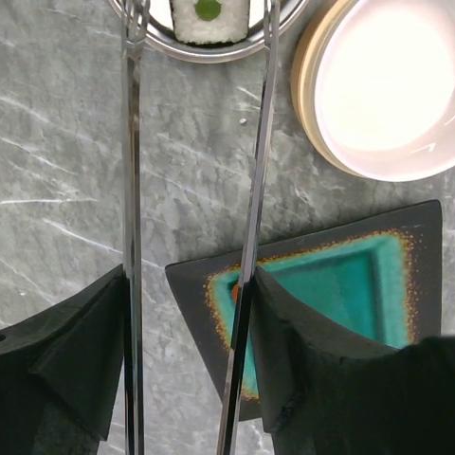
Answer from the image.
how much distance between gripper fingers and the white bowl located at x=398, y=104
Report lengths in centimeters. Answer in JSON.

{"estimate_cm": 18.4}

